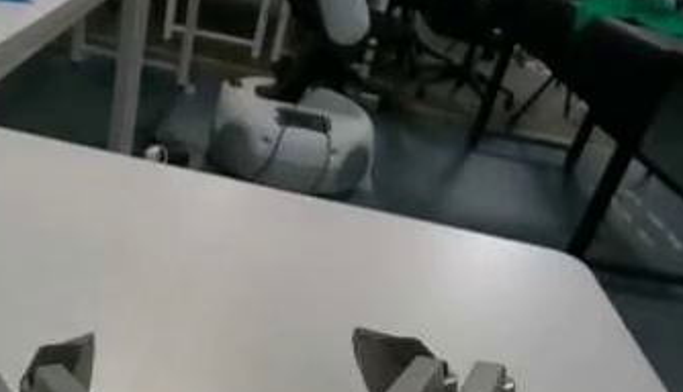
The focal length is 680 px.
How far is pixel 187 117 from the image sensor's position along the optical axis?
2690mm

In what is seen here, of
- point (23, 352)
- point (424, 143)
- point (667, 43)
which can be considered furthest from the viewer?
point (424, 143)

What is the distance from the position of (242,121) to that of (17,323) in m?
1.90

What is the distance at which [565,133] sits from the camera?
367.5 cm

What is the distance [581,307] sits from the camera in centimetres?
53.2

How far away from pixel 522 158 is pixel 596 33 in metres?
1.06

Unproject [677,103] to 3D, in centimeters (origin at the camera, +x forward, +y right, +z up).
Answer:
(210.0, 94.0, 25.8)

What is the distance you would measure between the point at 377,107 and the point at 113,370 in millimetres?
3147

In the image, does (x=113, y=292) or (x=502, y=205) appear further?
(x=502, y=205)

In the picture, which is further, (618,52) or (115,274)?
(618,52)

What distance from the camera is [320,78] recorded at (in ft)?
8.04

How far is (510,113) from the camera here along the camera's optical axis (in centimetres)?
376.1

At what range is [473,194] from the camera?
2.77m

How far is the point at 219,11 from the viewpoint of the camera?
4121mm

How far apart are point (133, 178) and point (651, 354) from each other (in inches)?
74.43

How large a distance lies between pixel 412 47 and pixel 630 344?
3.49 m

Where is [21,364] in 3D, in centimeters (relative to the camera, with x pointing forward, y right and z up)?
(32.3, -16.4, -8.6)

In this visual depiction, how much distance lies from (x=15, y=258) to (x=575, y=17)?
2.30 m

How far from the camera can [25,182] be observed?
1.566 ft

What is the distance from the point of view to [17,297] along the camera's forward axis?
36.7 cm

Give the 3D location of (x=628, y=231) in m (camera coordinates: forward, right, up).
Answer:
(2.774, 1.084, -0.144)

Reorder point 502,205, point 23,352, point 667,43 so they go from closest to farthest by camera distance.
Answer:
1. point 23,352
2. point 667,43
3. point 502,205

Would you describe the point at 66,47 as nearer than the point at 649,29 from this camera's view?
No
